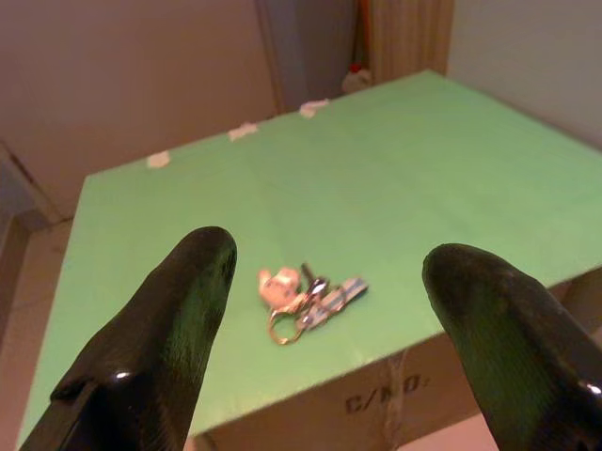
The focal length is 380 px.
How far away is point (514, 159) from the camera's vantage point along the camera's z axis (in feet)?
1.446

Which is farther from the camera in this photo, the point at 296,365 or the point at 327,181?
the point at 327,181

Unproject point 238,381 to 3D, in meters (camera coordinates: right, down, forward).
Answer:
(-0.052, 0.120, 0.295)

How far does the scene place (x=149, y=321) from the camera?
0.062 metres

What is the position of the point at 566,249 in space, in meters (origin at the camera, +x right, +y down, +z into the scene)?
(0.236, 0.019, 0.337)

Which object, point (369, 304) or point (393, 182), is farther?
point (393, 182)

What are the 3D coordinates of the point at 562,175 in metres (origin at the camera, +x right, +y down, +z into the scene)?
(0.281, -0.058, 0.408)

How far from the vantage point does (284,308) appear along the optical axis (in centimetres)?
32.1

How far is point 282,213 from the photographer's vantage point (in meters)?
0.435

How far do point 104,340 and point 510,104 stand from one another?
2.000 feet

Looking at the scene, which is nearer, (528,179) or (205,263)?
(205,263)

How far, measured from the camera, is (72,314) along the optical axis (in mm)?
381

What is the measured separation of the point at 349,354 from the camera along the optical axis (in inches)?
11.67

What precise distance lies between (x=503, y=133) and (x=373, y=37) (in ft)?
2.215

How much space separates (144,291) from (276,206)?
0.379 metres

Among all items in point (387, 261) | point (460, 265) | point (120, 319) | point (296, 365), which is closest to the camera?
point (120, 319)

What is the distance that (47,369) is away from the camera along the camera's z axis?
0.337 m

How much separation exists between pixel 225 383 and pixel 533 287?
27.0cm

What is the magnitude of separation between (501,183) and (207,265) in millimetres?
410

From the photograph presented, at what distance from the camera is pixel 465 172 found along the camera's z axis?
1.431 feet

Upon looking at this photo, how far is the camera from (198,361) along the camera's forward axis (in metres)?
0.077

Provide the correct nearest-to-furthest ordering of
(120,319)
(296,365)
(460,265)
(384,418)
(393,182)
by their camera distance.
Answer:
1. (120,319)
2. (460,265)
3. (296,365)
4. (393,182)
5. (384,418)

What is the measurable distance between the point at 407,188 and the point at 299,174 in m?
0.139
